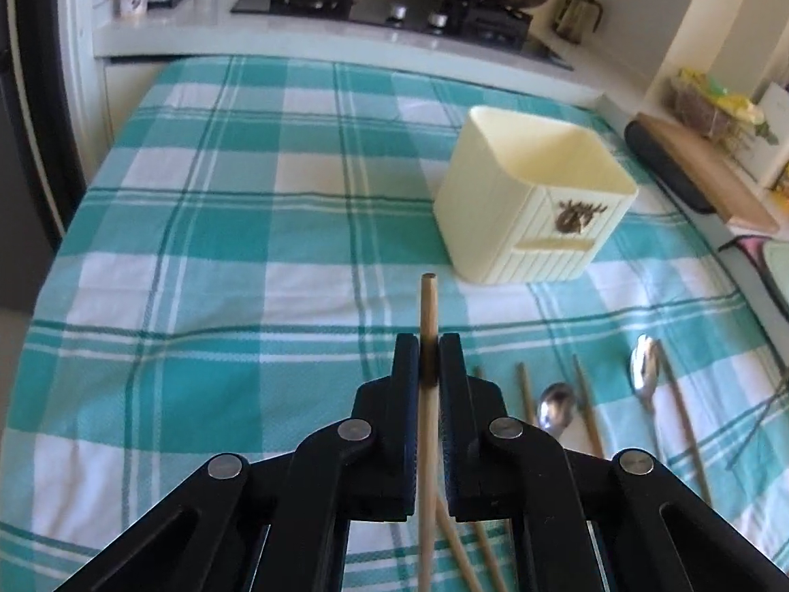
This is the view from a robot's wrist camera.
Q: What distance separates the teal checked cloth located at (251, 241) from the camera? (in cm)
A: It's about 36.0 cm away.
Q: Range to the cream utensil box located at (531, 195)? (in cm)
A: Depth: 32.5 cm.
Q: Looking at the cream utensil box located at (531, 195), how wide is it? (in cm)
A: 17.5 cm wide.
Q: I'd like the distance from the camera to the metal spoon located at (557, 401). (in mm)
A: Approximately 304 mm.
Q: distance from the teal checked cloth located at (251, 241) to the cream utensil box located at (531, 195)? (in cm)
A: Around 24.7 cm.
